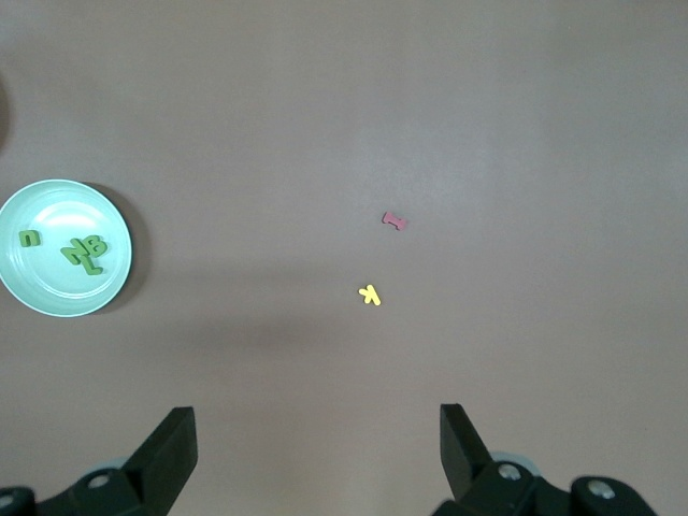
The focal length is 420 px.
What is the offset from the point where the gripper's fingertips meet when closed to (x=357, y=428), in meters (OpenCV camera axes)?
(0.027, 0.193, 0.456)

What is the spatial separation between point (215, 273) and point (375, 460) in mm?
368

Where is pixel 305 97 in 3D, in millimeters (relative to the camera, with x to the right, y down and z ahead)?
(-55, -218, 558)

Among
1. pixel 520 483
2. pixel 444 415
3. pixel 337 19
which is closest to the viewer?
pixel 520 483

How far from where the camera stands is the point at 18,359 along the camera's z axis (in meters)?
0.60

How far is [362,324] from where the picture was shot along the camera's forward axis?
23.60 inches

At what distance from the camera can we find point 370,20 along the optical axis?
0.55 metres

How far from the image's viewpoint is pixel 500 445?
62.5 cm

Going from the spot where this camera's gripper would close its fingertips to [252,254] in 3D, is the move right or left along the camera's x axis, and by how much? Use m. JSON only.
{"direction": "left", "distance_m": 0.122}

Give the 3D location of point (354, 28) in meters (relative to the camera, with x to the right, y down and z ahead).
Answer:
(0.010, -0.306, 0.547)

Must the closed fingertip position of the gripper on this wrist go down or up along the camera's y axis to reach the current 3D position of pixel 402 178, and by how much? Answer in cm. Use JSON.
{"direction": "up", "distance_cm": 17.1}

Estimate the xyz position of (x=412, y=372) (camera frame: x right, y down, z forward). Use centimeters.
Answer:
(9.6, 16.6, 61.0)

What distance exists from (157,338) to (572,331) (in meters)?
0.60

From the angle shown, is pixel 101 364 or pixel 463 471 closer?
pixel 463 471

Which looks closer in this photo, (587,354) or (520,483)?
(520,483)

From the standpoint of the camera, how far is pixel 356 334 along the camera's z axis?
1.974 ft

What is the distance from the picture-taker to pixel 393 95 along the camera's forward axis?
558mm

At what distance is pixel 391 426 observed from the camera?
0.62 m

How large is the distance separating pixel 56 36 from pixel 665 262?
89.7 centimetres

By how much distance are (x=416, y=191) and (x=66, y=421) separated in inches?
24.13

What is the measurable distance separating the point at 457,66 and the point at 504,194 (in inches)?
7.26

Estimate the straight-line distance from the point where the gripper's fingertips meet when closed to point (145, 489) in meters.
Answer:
0.07

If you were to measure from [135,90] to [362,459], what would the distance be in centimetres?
61.8

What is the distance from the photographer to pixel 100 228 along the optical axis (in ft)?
1.88

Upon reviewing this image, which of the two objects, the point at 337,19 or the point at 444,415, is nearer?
the point at 444,415

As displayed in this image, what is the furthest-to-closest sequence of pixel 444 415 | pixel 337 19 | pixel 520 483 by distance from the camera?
pixel 337 19 > pixel 444 415 > pixel 520 483

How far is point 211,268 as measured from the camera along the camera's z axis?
0.59 metres
